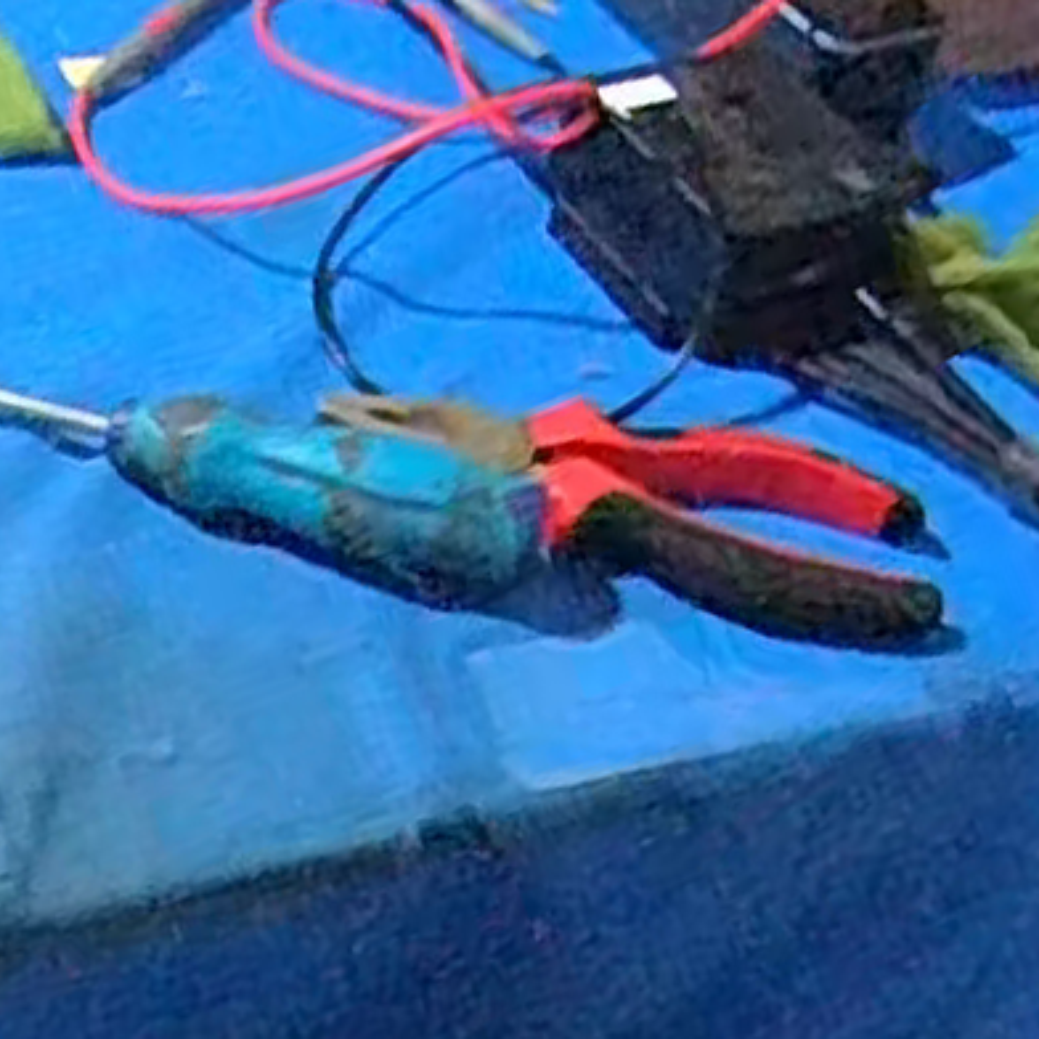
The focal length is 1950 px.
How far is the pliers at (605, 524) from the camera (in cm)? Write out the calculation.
Edges: (323, 401), (945, 607)
True size across the line of sight ≈ 16.9 cm
Size in pixels = √((945 − 323)² + (607 − 401)²) = 655 px
Distance = focal length × true size / size in pixels = 1950 × 16.9 / 655 = 50.3 cm
